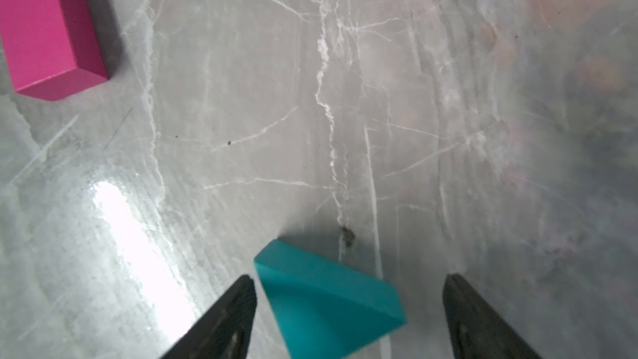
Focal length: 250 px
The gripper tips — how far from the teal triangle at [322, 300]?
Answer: About 0.01 meters straight-line.
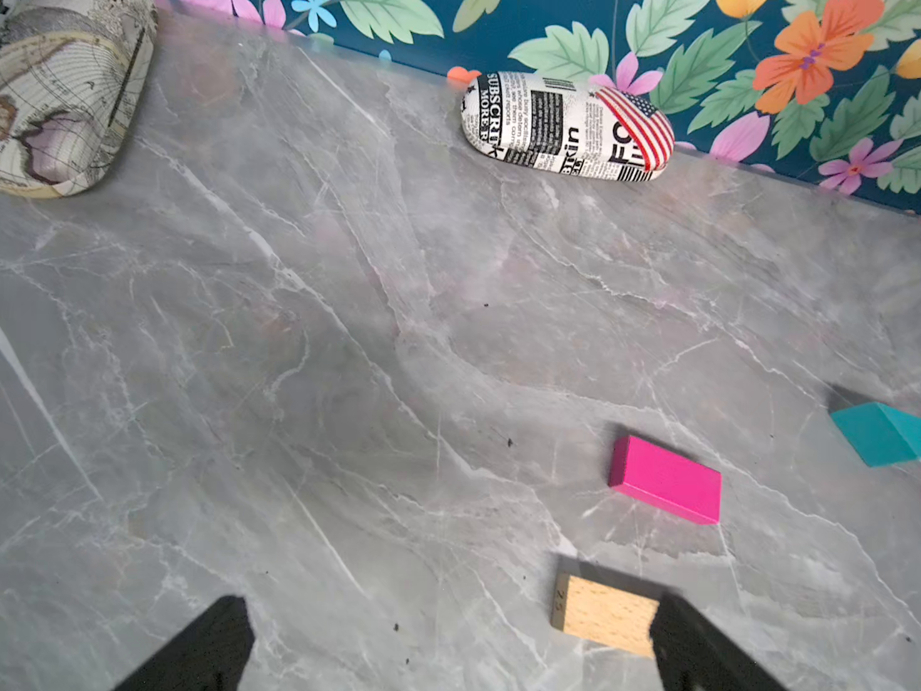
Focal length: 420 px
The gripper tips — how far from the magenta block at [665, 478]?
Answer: About 0.18 meters straight-line.
